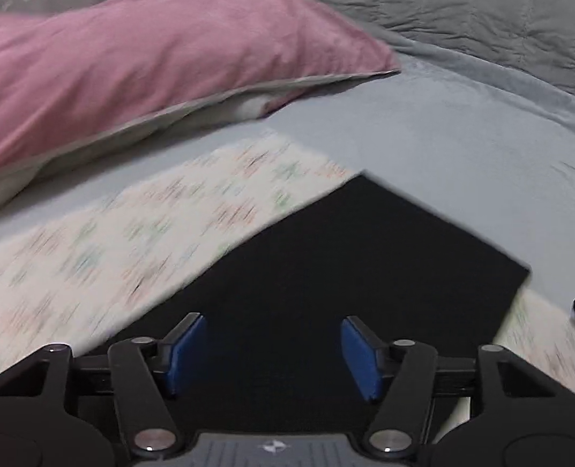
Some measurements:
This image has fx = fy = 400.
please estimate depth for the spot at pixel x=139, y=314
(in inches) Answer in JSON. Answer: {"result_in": 10.5}
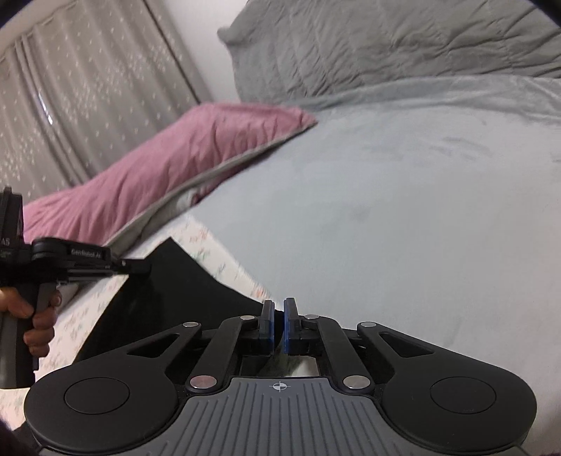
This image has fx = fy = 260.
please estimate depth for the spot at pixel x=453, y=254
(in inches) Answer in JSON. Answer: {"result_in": 6.1}
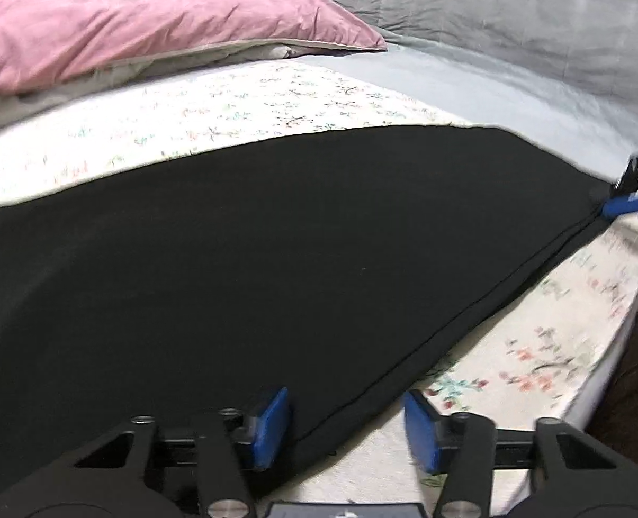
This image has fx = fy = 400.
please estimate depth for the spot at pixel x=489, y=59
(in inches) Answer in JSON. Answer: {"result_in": 35.0}
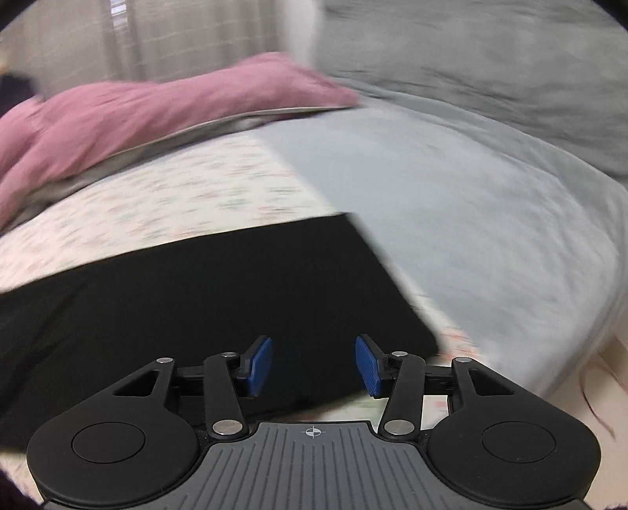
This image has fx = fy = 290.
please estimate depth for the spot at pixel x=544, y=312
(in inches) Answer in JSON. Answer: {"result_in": 8.7}
